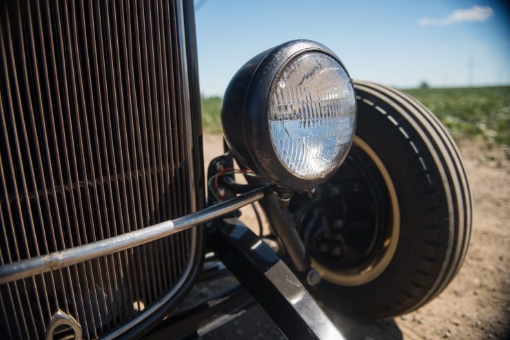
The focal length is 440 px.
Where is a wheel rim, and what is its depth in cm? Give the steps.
Pixel: (361, 224)
Endpoints: (340, 283), (376, 154)
Apparent size = sqrt((376 - 340)^2 + (283 - 154)^2) = 134 px
Real size: about 35.8 cm
Distance = focal length * real size / apparent size = 440 * 35.8 / 134 = 117.6 cm
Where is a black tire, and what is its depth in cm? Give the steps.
Pixel: (417, 203)
Endpoints: (403, 312), (415, 100)
Apparent size = sqrt((415 - 403)^2 + (312 - 100)^2) = 212 px
Real size: about 52.5 cm
Distance = focal length * real size / apparent size = 440 * 52.5 / 212 = 109.0 cm
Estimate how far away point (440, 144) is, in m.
1.089
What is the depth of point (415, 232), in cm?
107.1
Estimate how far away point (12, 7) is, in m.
0.652
